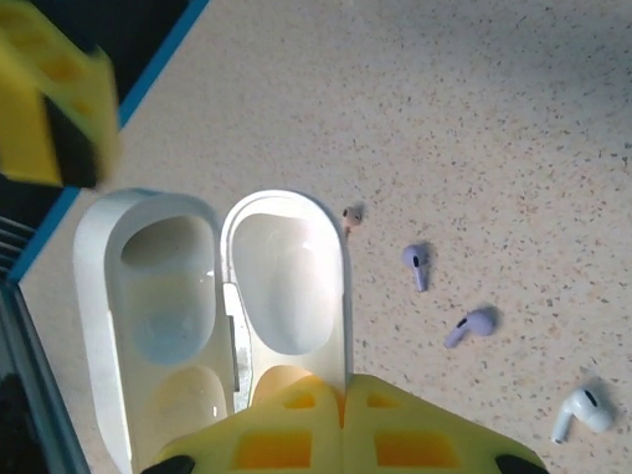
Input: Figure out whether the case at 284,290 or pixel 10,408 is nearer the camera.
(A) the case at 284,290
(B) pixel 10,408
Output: A
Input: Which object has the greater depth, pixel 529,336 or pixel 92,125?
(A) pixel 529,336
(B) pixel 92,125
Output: A
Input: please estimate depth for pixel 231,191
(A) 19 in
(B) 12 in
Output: A
